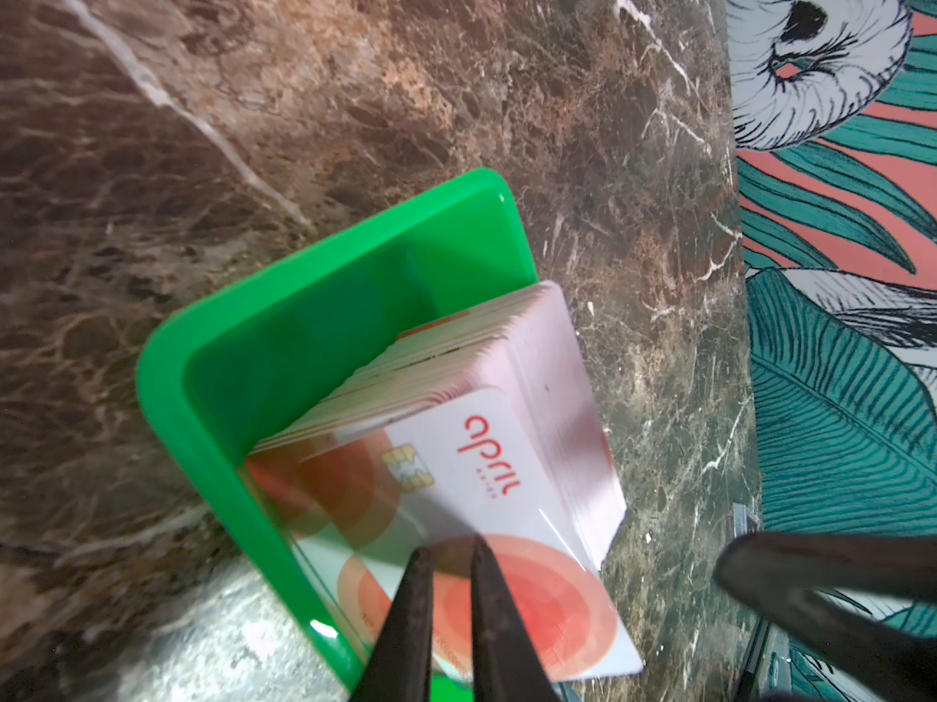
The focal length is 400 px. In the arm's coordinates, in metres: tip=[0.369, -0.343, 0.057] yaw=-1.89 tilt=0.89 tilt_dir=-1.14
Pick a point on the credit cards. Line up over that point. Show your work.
Credit cards: pixel (445, 484)
Going straight down, the gripper lands at: (448, 567)
Error right in the picture ≈ -0.012 m
Error up in the picture ≈ 0.022 m
Picture right, in the arm's axes = (cos(yaw), sin(yaw)) = (cos(-1.89), sin(-1.89)) = (-0.314, -0.949)
Picture up, in the arm's axes = (-sin(yaw), cos(yaw)) = (0.949, -0.314)
Move = error right × picture right + error up × picture up = -0.012 × (-0.314, -0.949) + 0.022 × (0.949, -0.314) = (0.025, 0.004) m
New position = tip + move = (0.369, -0.343) + (0.025, 0.004) = (0.394, -0.339) m
Distance to move = √(0.025² + 0.004²) = 0.025 m
Lined up already (within 0.02 m)? 0.025 ≥ 0.02, so no
